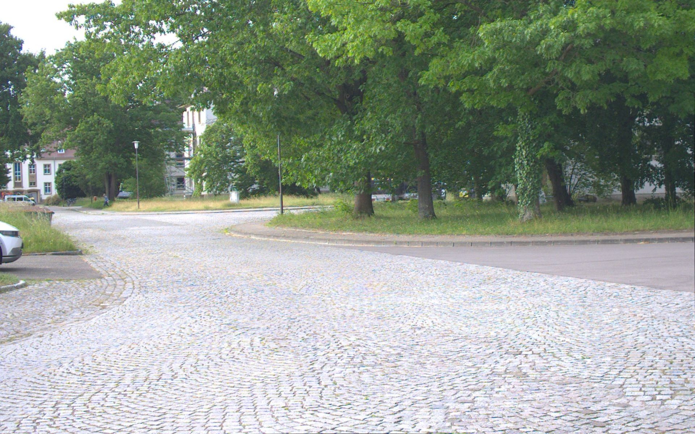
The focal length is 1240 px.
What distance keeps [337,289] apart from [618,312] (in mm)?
5465

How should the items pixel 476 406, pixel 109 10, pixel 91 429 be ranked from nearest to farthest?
pixel 91 429 → pixel 476 406 → pixel 109 10

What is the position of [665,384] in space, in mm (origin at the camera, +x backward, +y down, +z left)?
(-8806, 1211, -2276)

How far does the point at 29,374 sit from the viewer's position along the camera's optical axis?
10459mm

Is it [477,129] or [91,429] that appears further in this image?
[477,129]

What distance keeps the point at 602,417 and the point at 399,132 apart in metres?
28.2

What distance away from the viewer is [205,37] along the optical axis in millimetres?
42645

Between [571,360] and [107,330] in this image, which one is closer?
[571,360]

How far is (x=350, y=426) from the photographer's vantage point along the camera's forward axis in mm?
7620

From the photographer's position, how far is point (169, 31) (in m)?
45.4

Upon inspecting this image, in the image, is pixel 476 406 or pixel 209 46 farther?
pixel 209 46

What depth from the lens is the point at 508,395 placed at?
8623 millimetres

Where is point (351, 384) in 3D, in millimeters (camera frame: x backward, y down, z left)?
(-9150, 1260, -47)

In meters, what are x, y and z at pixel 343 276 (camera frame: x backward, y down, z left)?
(-20.27, 1.03, 0.03)

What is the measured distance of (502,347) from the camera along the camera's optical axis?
10866 mm

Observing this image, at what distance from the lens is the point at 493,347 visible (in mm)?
10956

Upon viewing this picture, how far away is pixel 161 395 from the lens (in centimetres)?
885

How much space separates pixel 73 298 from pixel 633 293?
27.0 feet

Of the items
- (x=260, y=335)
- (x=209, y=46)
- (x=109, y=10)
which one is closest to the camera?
(x=260, y=335)

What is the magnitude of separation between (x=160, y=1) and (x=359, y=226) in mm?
9365

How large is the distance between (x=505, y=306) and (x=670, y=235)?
14201 millimetres

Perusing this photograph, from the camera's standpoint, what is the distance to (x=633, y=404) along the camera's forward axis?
26.7 ft

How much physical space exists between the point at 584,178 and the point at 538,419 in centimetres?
4567
